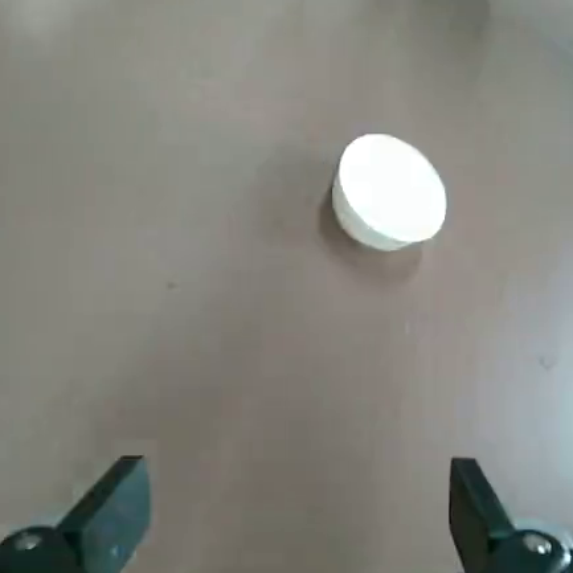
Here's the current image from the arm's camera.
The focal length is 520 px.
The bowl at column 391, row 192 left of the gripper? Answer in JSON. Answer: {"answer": false}
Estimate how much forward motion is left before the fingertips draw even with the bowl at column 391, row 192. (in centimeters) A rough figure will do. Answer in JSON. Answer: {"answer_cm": 37}
